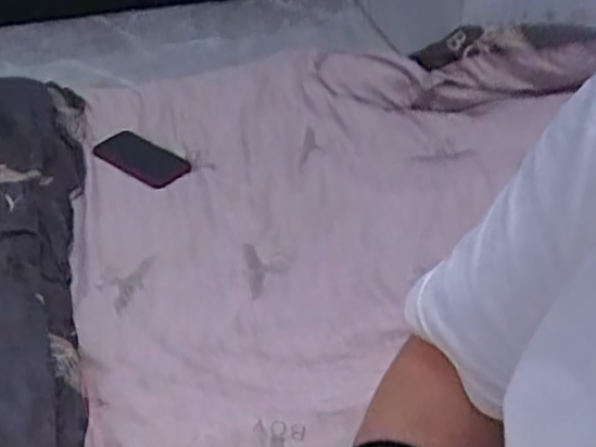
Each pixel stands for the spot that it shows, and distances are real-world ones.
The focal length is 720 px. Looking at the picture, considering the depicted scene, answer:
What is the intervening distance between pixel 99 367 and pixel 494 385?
54.5cm

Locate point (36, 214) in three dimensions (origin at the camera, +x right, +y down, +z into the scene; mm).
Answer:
(-358, -13, 978)

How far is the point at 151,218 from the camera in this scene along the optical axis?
1.044m

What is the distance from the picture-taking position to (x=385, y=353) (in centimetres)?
80.8

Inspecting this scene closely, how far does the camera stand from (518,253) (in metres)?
0.332

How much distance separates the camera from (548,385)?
0.935 feet

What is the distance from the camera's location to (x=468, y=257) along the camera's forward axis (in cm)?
37.5

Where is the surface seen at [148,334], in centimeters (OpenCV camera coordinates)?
(-17.8, 13.2, 85.0)

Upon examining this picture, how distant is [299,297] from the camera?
84.3cm

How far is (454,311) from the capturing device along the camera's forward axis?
0.371 meters

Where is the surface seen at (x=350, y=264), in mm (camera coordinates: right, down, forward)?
(65, 51, 899)

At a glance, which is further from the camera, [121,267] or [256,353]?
[121,267]

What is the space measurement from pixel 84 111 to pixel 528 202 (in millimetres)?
1014

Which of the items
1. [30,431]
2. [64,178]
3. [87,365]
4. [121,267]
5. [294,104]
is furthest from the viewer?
[294,104]

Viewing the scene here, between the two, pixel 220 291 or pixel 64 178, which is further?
pixel 64 178

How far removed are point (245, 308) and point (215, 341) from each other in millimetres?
57

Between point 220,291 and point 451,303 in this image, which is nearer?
point 451,303

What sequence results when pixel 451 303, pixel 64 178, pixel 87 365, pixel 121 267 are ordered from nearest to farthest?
pixel 451 303 < pixel 87 365 < pixel 121 267 < pixel 64 178

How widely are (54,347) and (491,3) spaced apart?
895mm

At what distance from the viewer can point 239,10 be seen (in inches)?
72.21

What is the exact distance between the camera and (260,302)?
0.878 meters

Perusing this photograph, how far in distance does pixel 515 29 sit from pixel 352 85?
0.292 metres

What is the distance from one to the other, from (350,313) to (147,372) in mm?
240
